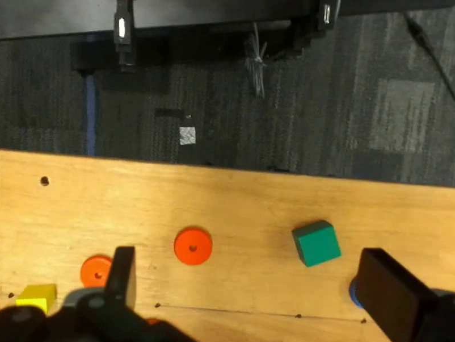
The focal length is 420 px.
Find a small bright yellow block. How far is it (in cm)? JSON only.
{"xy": [36, 296], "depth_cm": 38.7}
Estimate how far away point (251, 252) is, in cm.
41.2
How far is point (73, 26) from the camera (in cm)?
50.2
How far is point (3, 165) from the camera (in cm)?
39.2
